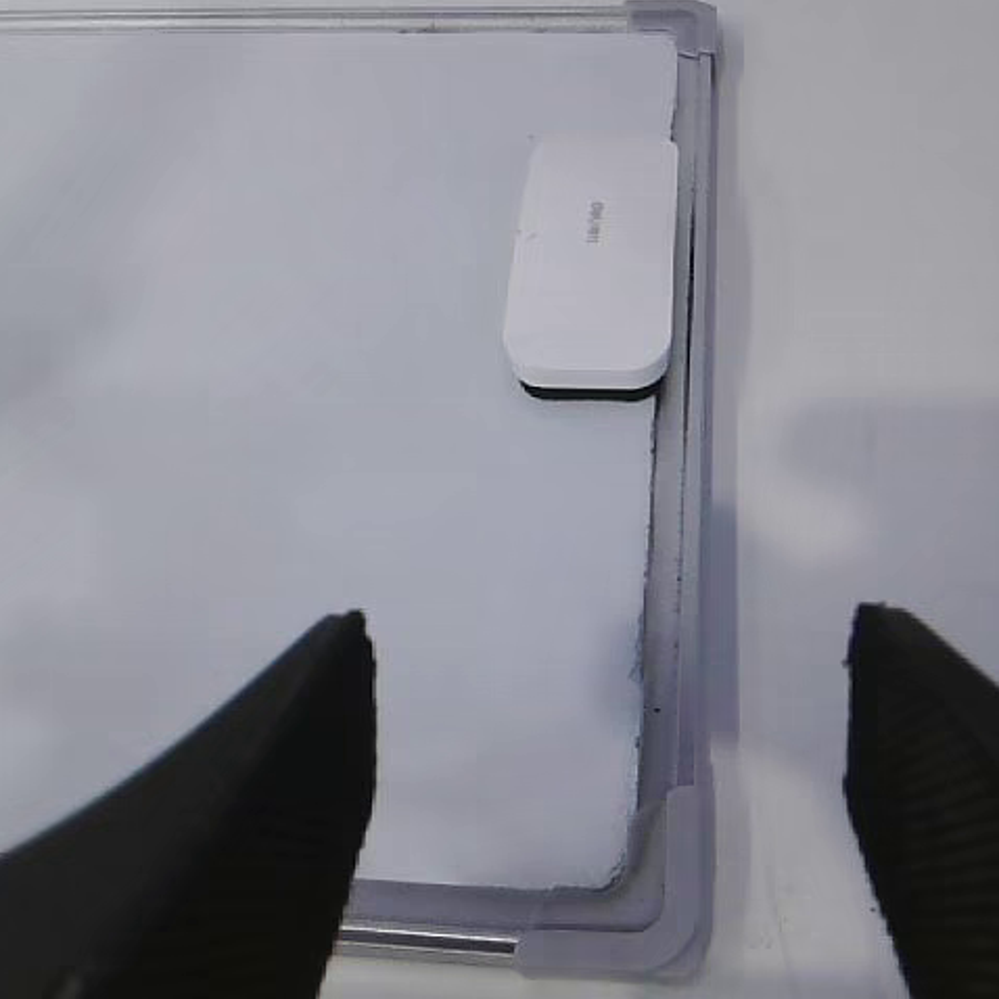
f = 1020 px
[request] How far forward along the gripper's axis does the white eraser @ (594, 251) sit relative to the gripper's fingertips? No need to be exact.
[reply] approx. 29 cm
